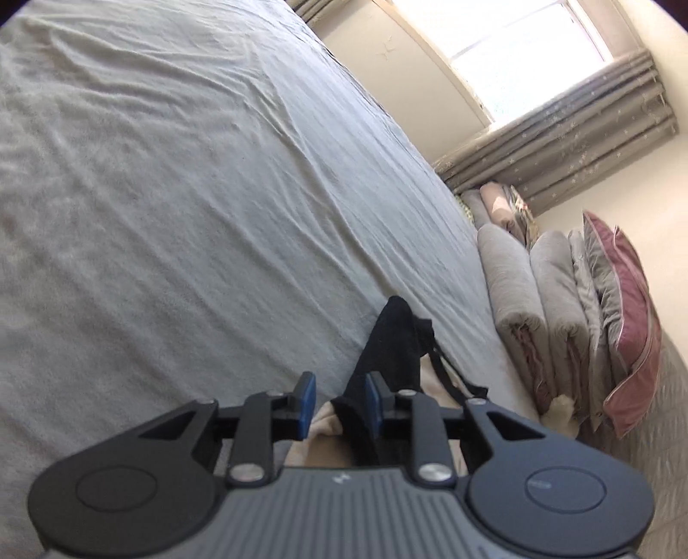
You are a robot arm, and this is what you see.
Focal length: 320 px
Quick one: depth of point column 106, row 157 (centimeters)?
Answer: 14.6
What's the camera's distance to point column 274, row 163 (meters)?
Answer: 0.294
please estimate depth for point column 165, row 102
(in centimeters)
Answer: 20.4
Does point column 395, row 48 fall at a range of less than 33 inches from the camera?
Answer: no
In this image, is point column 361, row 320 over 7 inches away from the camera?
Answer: yes
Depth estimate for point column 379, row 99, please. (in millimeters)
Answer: 1962
